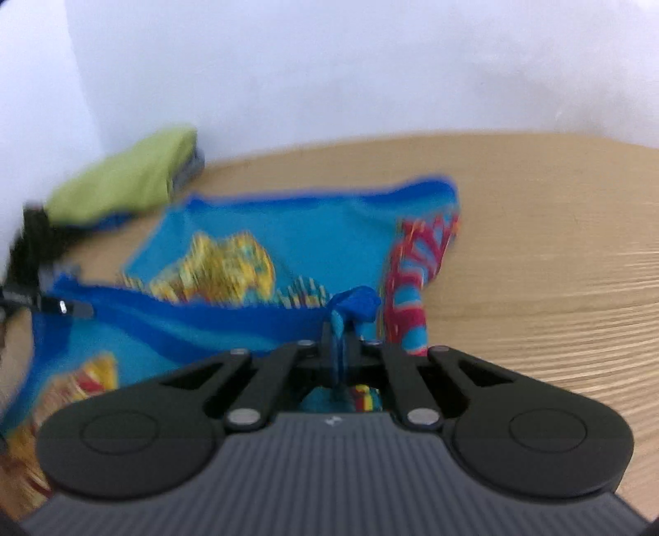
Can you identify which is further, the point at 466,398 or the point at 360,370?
the point at 360,370

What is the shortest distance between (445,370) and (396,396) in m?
0.021

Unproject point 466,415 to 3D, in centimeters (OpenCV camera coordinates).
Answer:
(2.9, 2.9, 5.9)

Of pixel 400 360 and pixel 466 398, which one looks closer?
pixel 466 398

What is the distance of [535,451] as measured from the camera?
1.74 inches

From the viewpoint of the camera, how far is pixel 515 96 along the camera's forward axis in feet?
1.393

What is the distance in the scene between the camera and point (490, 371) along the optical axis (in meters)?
0.078

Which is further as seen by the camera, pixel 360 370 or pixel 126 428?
pixel 360 370

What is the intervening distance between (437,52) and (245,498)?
0.633 metres

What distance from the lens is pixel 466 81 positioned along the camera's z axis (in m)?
0.440

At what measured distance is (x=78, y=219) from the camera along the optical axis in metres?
0.501

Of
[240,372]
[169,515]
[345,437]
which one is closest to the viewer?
[169,515]

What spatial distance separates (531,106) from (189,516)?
0.673 metres

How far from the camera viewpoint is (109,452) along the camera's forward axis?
42 millimetres

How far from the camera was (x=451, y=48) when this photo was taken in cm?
40.8

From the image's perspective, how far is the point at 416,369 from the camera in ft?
0.277

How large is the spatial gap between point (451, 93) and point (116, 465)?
632mm

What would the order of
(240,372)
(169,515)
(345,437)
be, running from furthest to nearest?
(240,372) > (345,437) > (169,515)

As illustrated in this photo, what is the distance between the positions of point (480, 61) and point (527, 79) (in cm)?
9.8

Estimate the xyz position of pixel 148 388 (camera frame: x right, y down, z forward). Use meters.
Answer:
(-0.049, 0.027, 0.066)

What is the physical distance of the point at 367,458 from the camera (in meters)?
0.049

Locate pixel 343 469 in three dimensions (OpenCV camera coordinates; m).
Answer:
(0.001, 0.032, 0.047)

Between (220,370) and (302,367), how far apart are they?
0.027 metres
